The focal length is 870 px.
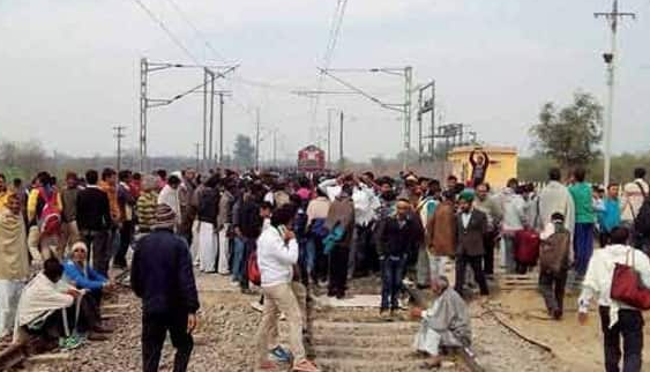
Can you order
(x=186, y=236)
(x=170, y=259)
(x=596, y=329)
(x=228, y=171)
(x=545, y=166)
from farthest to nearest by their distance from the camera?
(x=545, y=166) > (x=228, y=171) > (x=186, y=236) > (x=596, y=329) > (x=170, y=259)

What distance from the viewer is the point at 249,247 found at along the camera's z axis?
13485 millimetres

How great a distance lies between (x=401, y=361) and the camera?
32.5 ft

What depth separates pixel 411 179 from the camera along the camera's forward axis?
15.2 m

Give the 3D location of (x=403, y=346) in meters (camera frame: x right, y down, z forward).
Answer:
(0.96, 1.96, 10.63)

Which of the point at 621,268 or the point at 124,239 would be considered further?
the point at 124,239

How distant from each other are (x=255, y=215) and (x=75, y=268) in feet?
10.6

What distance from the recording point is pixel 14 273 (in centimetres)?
1059

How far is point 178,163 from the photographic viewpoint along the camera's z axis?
79.0 meters

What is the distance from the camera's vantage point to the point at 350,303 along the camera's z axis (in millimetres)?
13043

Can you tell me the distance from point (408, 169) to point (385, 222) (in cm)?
2174

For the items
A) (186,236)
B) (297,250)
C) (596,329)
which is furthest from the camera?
(186,236)

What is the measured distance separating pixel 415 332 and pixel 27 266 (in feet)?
16.4

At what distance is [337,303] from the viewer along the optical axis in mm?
13032

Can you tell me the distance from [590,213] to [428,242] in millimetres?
2784

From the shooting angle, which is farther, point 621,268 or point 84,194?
point 84,194

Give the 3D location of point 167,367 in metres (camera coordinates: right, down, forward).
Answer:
(-1.71, 1.98, 9.40)

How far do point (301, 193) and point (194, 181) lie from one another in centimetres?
337

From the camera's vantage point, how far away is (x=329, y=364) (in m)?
9.58

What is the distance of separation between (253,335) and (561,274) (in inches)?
174

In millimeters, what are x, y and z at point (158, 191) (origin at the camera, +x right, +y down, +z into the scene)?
(-2937, 92, 15261)

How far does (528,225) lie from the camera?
13877 mm

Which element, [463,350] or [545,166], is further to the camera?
[545,166]
